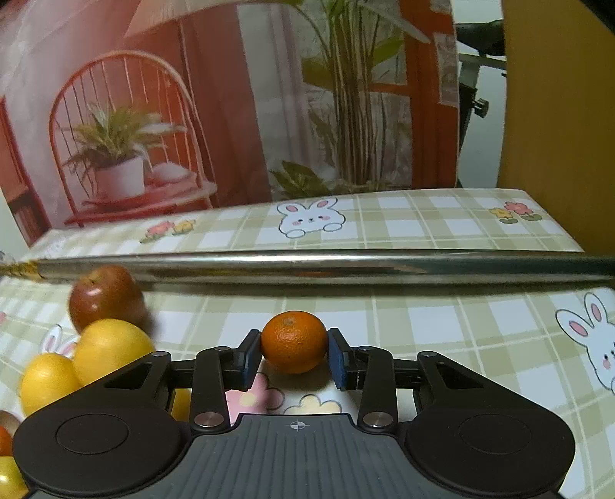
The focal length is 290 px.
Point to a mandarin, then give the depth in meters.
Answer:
[294, 342], 0.136 meters

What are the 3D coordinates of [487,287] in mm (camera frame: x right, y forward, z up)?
(149, 190, -14)

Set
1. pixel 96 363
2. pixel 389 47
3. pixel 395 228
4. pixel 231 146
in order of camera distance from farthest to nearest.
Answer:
1. pixel 231 146
2. pixel 389 47
3. pixel 395 228
4. pixel 96 363

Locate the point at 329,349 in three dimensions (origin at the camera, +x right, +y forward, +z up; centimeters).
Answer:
(1.6, 13.5, -3.9)

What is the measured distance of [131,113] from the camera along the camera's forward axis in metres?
0.443

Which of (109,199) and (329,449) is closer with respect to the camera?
(329,449)

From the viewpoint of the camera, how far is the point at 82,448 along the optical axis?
0.036 m

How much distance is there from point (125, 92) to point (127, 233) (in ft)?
1.025

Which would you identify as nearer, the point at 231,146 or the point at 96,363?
the point at 96,363

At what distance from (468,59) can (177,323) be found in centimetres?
84.4

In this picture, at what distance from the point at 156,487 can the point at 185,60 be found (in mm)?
570

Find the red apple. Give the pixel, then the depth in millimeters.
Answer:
[106,298], 170 millimeters

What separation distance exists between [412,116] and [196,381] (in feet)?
1.752

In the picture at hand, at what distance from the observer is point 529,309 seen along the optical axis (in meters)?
0.164

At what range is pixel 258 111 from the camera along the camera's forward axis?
18.13 inches

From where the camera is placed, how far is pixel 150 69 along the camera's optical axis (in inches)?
15.35

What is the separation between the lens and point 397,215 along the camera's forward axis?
0.292 meters

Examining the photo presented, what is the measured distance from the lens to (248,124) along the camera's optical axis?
477 mm

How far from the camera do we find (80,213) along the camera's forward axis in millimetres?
585
